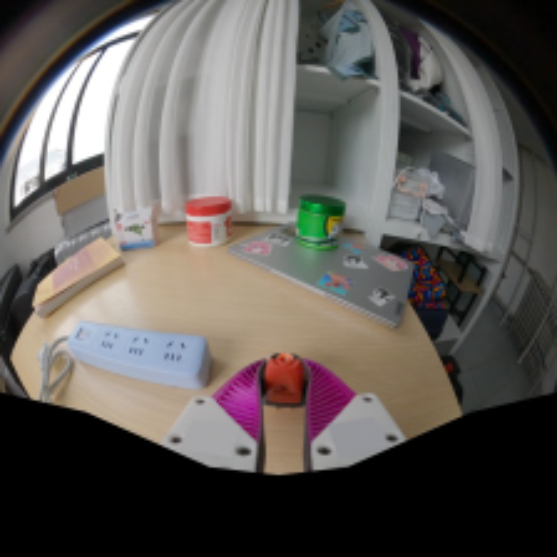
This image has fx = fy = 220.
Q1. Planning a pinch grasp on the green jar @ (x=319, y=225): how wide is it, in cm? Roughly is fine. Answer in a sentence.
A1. My estimate is 8 centimetres.

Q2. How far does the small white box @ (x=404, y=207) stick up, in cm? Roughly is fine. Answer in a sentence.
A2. Its top is 11 centimetres up.

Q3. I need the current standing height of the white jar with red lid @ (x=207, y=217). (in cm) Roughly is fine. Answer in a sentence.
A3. It stands 9 centimetres high.

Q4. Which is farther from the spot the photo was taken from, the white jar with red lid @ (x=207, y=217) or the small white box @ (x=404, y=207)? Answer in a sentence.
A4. The small white box is farther.

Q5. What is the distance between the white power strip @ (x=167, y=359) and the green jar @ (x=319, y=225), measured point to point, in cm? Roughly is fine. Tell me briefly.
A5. Around 32 centimetres.

